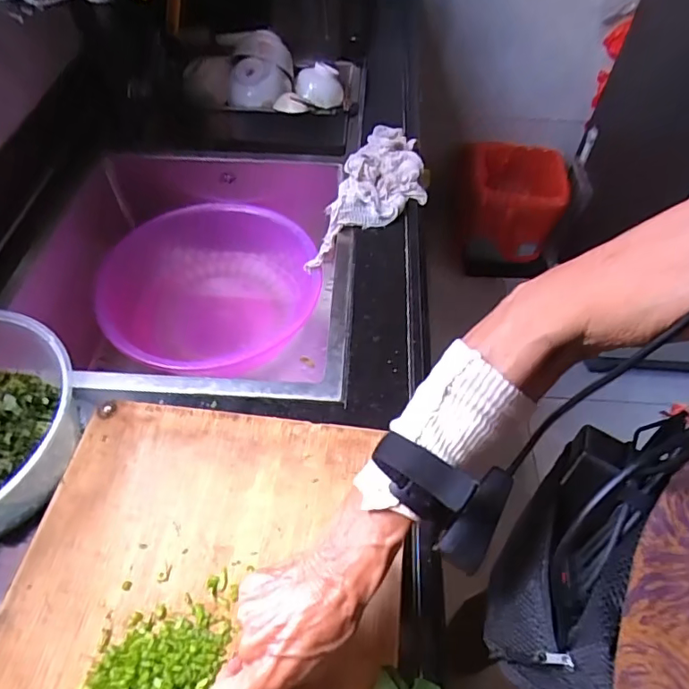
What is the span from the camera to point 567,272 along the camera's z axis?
31.5cm

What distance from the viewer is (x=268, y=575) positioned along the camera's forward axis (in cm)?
34.6

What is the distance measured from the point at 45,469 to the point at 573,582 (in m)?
0.480

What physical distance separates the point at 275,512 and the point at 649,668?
30.4cm

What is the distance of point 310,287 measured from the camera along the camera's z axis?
2.730 feet

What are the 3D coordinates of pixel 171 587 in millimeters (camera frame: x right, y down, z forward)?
(-146, 205, 432)

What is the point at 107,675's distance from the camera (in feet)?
1.254

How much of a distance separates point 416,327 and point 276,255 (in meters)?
0.442

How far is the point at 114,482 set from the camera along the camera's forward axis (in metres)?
0.481

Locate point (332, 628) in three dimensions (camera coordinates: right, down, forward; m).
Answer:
(-0.008, 0.178, 0.320)

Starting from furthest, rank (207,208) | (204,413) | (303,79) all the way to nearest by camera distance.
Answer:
(303,79) > (207,208) > (204,413)

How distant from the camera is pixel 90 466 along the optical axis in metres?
0.490

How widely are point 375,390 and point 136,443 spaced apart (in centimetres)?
25.6

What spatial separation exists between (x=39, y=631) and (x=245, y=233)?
691mm

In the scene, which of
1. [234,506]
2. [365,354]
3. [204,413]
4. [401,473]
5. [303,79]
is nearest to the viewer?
[401,473]

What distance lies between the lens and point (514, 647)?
1.190ft

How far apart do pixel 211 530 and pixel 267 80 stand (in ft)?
2.780

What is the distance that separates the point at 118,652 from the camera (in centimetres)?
39.7

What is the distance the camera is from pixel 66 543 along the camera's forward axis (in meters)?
0.454

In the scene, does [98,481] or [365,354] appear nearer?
[98,481]

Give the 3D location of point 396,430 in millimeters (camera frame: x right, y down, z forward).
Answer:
(36, 59, 348)

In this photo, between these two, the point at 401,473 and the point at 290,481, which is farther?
the point at 290,481

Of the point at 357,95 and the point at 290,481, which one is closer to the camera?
the point at 290,481
